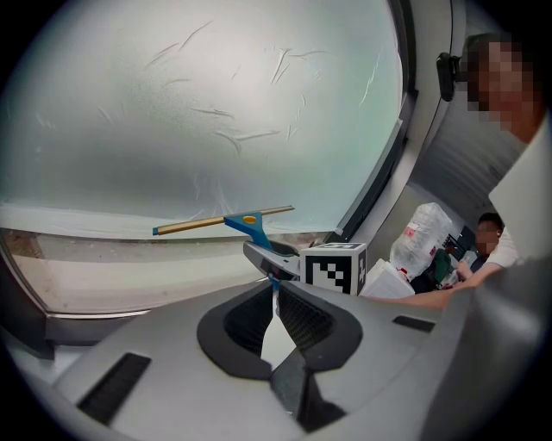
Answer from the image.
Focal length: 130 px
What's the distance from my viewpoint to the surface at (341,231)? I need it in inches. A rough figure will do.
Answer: 42 inches
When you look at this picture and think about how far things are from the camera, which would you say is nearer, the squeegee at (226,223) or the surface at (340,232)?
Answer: The squeegee at (226,223)
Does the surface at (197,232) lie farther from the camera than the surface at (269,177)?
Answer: No
